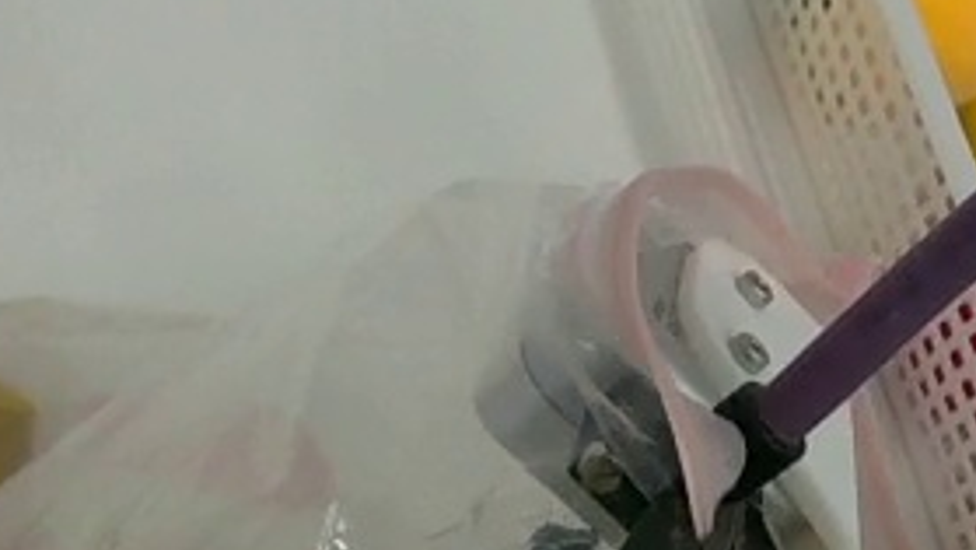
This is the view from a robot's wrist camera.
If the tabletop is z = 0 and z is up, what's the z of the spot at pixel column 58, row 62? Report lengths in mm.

0 mm

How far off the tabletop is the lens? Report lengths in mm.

357 mm

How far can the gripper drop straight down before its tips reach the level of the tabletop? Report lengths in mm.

234 mm

